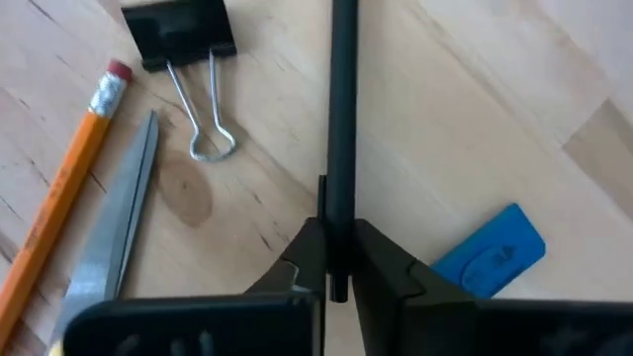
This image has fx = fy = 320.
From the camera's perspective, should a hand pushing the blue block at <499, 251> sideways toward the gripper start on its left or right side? right
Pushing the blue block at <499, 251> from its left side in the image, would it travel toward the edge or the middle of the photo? the edge
